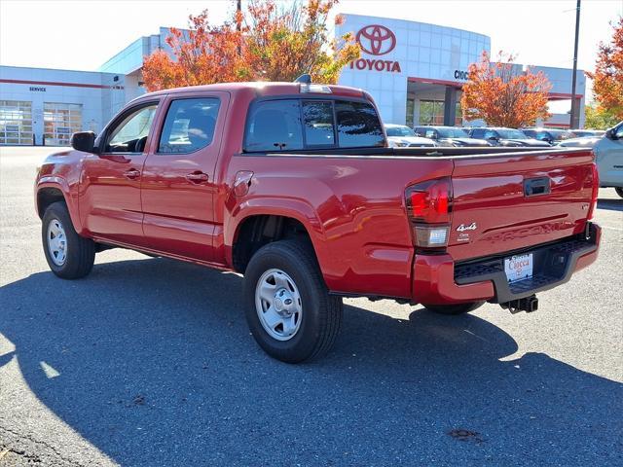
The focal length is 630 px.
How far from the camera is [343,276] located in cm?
395

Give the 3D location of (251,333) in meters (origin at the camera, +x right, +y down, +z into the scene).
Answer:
(-0.45, 0.75, 4.73)

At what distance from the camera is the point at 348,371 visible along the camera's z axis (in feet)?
14.0

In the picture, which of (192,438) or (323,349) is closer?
(192,438)

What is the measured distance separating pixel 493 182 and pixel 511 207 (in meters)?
0.28

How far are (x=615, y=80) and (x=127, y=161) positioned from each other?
77.5 ft

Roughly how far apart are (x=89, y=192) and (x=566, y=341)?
179 inches

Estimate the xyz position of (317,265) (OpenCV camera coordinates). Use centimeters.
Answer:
(4, 21, 422)

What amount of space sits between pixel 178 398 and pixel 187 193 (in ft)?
5.96

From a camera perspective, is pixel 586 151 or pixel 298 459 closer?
pixel 298 459

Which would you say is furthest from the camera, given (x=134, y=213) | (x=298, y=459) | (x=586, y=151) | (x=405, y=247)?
(x=134, y=213)

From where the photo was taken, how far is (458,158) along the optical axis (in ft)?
11.8

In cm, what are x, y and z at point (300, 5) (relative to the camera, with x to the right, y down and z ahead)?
(-33, -669, 1838)

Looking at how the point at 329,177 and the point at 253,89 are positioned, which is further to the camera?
the point at 253,89

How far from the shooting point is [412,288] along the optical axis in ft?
12.0

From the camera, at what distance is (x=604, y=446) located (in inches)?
128

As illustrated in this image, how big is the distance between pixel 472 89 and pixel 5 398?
35.7 metres

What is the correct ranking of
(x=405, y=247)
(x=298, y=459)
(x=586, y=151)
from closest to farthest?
(x=298, y=459)
(x=405, y=247)
(x=586, y=151)

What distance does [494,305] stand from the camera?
5.93m

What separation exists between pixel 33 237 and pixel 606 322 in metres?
7.68

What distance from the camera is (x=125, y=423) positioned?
3459 mm

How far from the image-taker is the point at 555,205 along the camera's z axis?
4.26 metres

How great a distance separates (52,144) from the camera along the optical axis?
57000 mm
